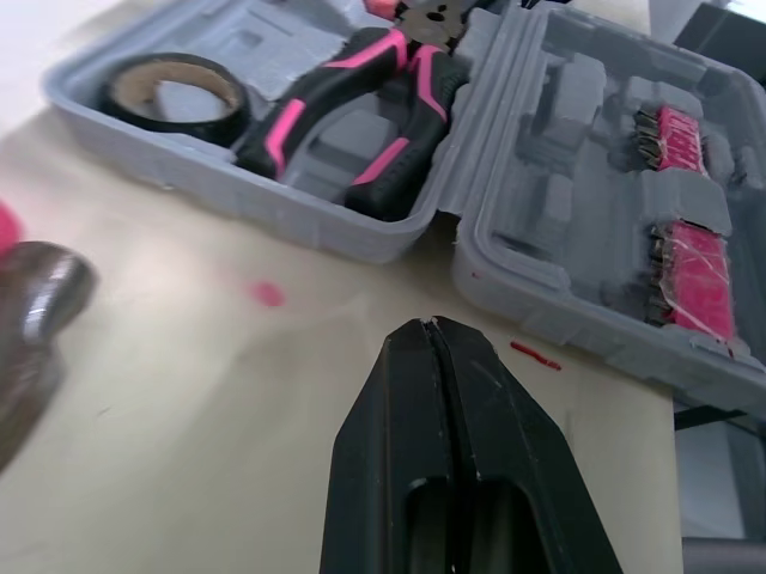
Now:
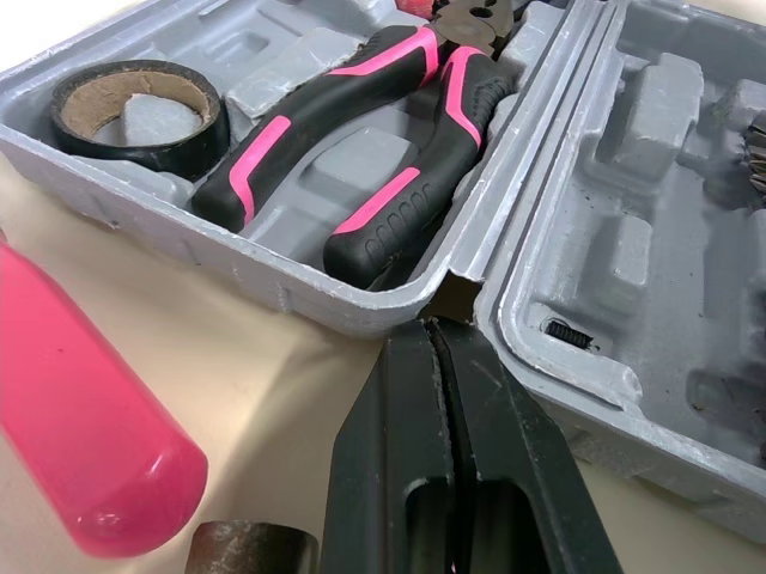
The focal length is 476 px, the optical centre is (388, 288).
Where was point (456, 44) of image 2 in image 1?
[419, 43]
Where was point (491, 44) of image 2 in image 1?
[446, 44]
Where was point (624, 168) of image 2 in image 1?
[551, 140]
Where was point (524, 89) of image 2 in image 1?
[475, 79]
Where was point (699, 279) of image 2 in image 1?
[605, 219]
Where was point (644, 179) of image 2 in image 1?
[565, 149]
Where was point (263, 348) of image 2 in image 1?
[298, 276]
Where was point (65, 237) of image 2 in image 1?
[120, 198]
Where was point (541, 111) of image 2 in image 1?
[490, 98]
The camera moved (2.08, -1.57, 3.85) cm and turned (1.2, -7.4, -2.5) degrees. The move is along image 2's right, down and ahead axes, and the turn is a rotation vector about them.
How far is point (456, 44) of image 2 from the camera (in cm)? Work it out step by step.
In image 1: (419, 43)
Lens distortion: small
With the camera's turn undone = (419, 43) rotated by (-1.2, 7.4, 2.5) degrees = (492, 54)
Disparity in x = 492 - 456 = 36 px
Pixels from centre = 492 - 388 = 104 px
Depth = (focal length * move right - pixels from centre * move ahead) / disparity = (476 * 2.08 - 104 * 3.85) / 36 = (990.08 - 400.4) / 36 = 589.68 / 36 = 16.4 cm
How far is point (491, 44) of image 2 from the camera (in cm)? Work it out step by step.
In image 1: (446, 44)
Lens distortion: small
With the camera's turn undone = (446, 44) rotated by (-1.2, 7.4, 2.5) degrees = (519, 54)
Disparity in x = 519 - 491 = 28 px
Pixels from centre = 519 - 388 = 131 px
Depth = (focal length * move right - pixels from centre * move ahead) / disparity = (476 * 2.08 - 131 * 3.85) / 28 = (990.08 - 504.35) / 28 = 485.73 / 28 = 17.3 cm
